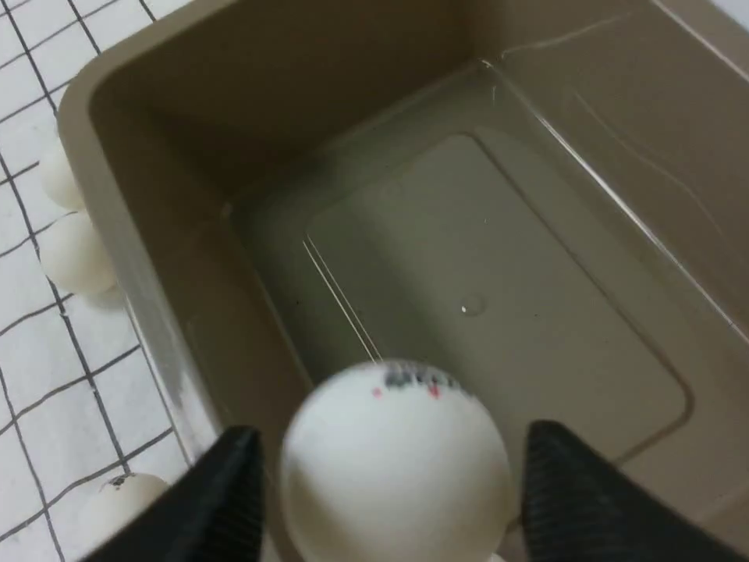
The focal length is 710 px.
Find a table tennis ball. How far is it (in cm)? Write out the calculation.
Pixel: (395, 481)
Edge pixels: (282, 461), (507, 461)
Span in pixels = 507 − 282 = 225 px
Actual span ≈ 3.6 cm
Distance = focal length × actual span / span in pixels = 710 × 3.6 / 225 = 11.4 cm
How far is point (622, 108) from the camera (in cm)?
29.7
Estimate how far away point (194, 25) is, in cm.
29.3
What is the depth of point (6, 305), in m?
0.369
